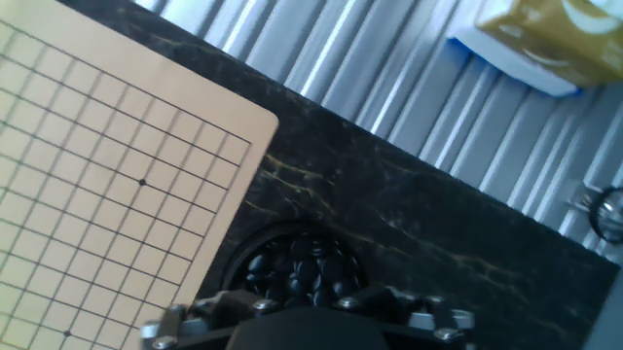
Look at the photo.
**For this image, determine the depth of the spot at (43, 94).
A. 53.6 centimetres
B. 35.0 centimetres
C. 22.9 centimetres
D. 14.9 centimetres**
B

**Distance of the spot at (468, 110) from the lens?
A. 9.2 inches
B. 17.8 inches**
B

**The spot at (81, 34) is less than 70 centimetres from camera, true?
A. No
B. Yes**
B

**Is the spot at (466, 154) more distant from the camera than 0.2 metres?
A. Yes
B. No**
A

